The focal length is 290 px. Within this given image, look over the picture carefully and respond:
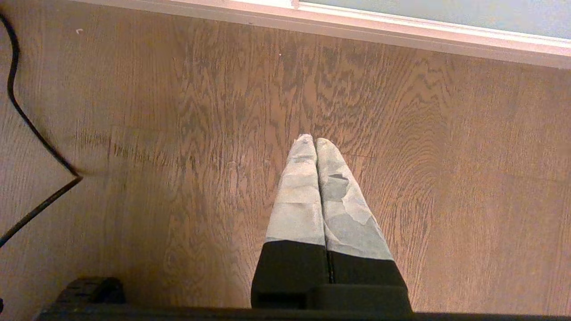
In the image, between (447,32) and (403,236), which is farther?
(403,236)

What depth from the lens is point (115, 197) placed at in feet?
1.91

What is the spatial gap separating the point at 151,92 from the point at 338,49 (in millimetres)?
380

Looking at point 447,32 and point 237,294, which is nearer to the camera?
point 447,32

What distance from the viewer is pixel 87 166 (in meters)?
0.58

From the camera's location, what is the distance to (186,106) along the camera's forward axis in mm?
569

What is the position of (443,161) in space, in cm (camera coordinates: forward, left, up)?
(60.0, -32.9, 0.1)

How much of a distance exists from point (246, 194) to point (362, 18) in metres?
0.39

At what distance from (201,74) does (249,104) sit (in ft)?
0.36

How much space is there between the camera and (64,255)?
588 millimetres

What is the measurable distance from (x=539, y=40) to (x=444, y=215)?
1.173 feet

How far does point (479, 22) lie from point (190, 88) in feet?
1.71

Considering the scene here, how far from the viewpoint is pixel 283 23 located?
1.789 ft

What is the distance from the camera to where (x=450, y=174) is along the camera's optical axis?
0.60 m

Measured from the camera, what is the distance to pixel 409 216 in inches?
24.00

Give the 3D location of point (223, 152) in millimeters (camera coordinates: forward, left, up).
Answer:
(579, 129, 19)

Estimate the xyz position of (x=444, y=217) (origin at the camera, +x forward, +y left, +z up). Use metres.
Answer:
(0.612, -0.338, -0.121)

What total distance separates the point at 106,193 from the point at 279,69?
1.417ft

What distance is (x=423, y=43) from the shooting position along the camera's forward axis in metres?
0.55

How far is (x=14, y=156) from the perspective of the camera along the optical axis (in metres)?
0.57
